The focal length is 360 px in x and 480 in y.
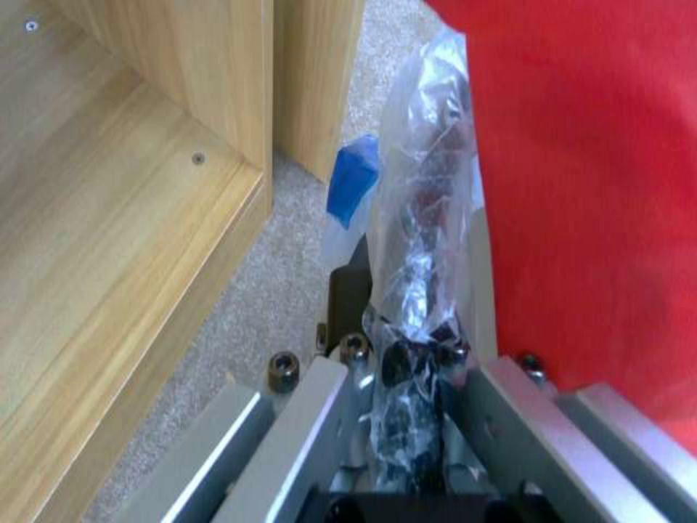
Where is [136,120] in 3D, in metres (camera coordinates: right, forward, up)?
(-0.255, 0.428, 0.129)

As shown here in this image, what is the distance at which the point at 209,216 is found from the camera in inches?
16.03

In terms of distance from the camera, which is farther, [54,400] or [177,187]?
[177,187]

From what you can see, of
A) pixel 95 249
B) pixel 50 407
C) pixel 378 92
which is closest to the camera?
pixel 50 407

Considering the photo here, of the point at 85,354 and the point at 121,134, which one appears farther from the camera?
the point at 121,134

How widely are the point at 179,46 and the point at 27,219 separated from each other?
203 mm

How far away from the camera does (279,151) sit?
564 mm

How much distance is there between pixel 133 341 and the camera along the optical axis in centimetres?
34.3

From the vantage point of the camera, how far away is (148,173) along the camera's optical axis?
40.8cm

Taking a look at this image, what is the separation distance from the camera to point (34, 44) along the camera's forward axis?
43.2 cm

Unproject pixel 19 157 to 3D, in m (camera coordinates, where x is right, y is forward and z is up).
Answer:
(-0.351, 0.378, 0.084)

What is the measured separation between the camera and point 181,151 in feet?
1.41

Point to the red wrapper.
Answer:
(587, 181)

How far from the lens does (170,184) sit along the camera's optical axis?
41.0 cm

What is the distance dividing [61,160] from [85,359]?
0.18 metres

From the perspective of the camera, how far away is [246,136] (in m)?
0.41

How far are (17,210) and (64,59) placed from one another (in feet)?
0.55
